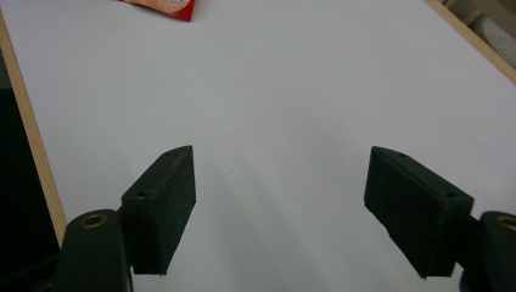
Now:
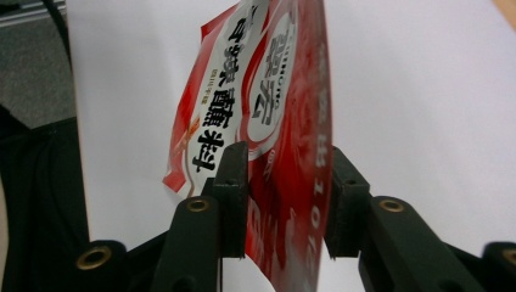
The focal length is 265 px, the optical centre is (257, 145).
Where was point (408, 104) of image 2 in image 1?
[351, 24]
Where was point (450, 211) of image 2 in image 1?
[405, 96]
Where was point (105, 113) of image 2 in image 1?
[45, 22]
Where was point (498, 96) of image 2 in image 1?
[409, 22]
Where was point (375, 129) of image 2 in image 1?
[332, 41]
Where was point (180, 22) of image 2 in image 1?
out of view
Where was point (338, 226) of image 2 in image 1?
on the gripper
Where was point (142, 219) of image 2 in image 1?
[114, 121]
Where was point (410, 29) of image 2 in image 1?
out of view
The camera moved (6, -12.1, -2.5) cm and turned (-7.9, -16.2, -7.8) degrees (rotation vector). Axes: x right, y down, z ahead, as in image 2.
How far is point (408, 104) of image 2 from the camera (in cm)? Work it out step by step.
In image 1: (351, 24)
Lens distortion: small
Corrected for the turn = (351, 24) rotated by (7.9, 16.2, 7.8) degrees = (485, -27)
Shift in y = -27 − 104 = -131 px
Pixels from centre = -27 − 145 = -172 px
Depth = (focal length × move down − pixels from centre × move ahead) / shift = (265 × (-12.1) − (-172) × (-2.5)) / (-131) = (-3206.5 − 430) / (-131) = -3636.5 / (-131) = 27.8 cm
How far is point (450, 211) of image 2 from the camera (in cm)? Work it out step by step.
In image 1: (405, 96)
Lens distortion: small
Corrected for the turn = (405, 96) rotated by (7.9, 16.2, 7.8) degrees = (545, 72)
Shift in y = 72 − 211 = -139 px
Pixels from centre = 72 − 145 = -73 px
Depth = (focal length × move down − pixels from centre × move ahead) / shift = (265 × (-12.1) − (-73) × (-2.5)) / (-139) = (-3206.5 − 182.5) / (-139) = -3389 / (-139) = 24.4 cm
